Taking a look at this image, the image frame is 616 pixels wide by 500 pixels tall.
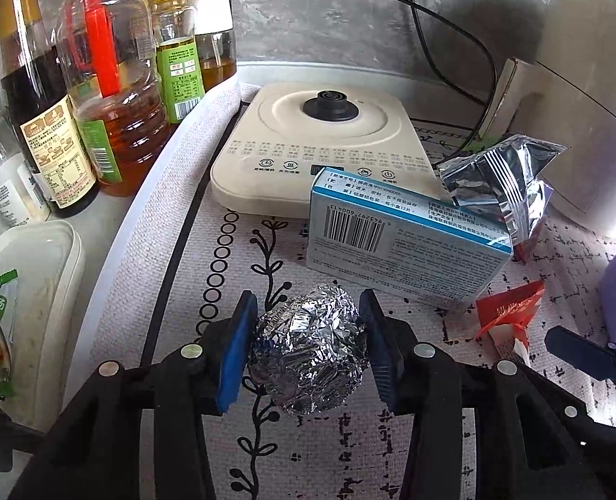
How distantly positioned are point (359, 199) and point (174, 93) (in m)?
0.215

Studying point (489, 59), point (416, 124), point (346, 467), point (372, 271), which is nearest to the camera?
point (346, 467)

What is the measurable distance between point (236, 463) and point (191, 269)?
0.393 feet

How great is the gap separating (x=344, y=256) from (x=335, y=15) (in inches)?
11.76

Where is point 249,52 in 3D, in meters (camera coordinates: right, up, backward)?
(-0.075, 0.250, -0.297)

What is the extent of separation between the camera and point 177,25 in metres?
0.179

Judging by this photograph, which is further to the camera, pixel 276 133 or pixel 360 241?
pixel 276 133

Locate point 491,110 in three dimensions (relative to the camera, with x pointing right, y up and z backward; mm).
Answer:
(205, 148, -242)

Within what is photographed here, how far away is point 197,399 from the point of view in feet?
0.212

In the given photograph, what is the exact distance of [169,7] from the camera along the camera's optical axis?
160mm

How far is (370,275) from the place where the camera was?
0.163 metres

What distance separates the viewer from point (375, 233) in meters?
0.136

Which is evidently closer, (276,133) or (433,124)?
(276,133)

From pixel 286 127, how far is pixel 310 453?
0.795ft

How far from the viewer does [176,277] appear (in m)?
0.169

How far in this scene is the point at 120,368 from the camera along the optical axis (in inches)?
2.63

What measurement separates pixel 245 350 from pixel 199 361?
2.3 cm

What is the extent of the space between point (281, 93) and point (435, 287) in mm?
262

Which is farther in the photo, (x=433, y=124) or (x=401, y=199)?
(x=433, y=124)

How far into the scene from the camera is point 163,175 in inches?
7.32

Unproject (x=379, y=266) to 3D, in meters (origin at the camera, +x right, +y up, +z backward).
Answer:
(0.039, -0.009, -0.153)

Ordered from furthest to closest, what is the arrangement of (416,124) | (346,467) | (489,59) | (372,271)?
1. (416,124)
2. (489,59)
3. (372,271)
4. (346,467)

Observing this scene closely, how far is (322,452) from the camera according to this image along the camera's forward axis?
0.113 metres
